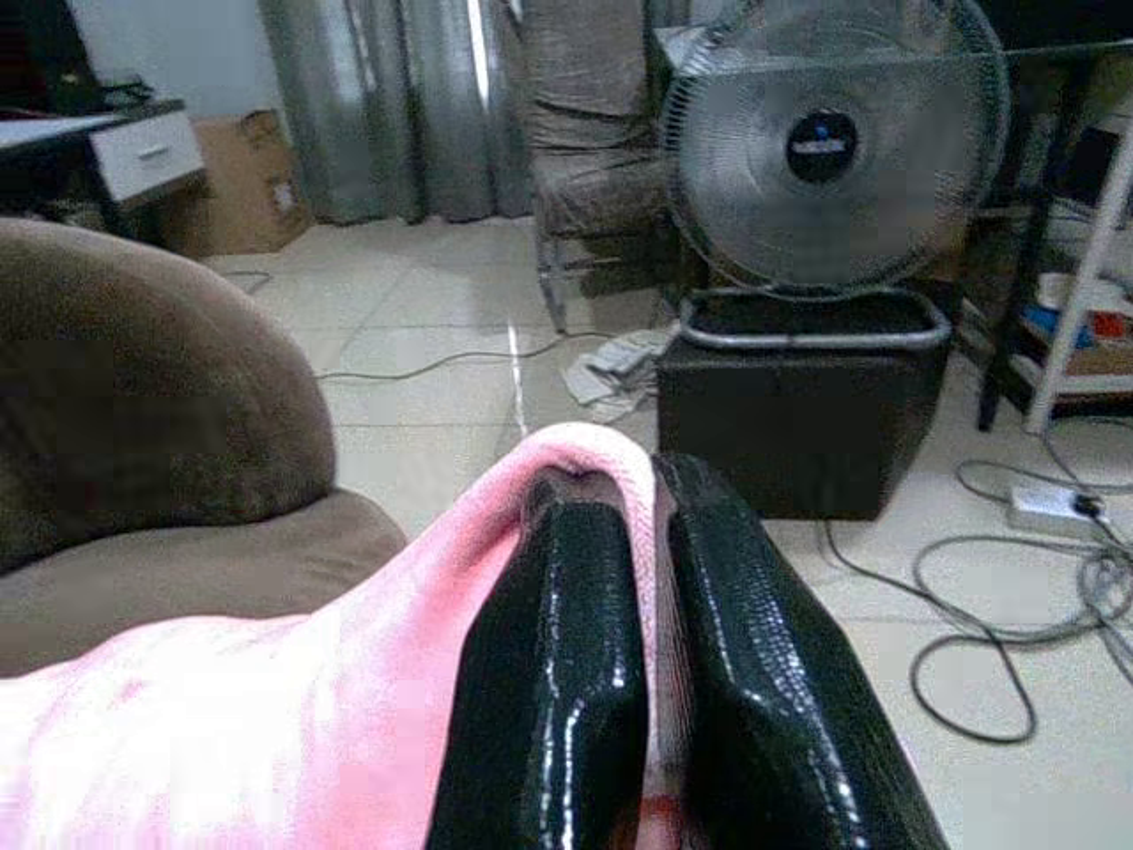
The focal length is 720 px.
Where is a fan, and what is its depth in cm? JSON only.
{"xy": [836, 128], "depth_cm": 93.2}
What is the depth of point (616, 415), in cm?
148.6
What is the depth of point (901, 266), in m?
1.013
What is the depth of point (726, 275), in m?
1.103
